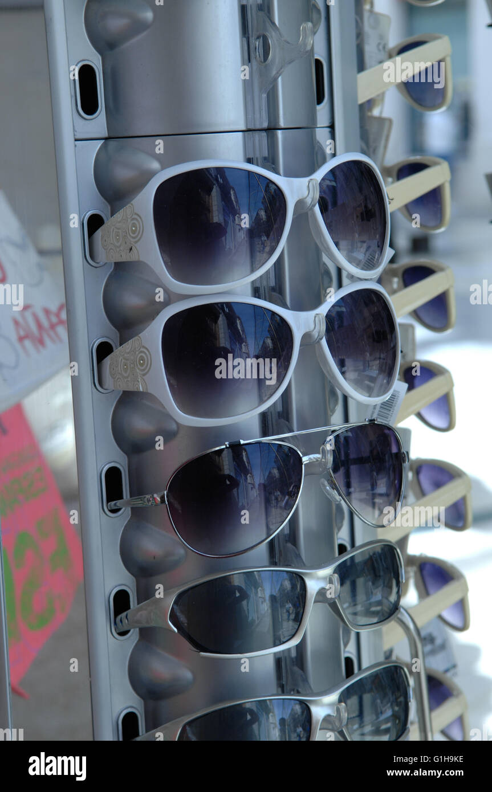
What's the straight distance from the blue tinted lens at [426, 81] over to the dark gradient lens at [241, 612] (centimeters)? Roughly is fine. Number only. 44
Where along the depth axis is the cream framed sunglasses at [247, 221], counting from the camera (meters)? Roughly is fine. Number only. 0.54
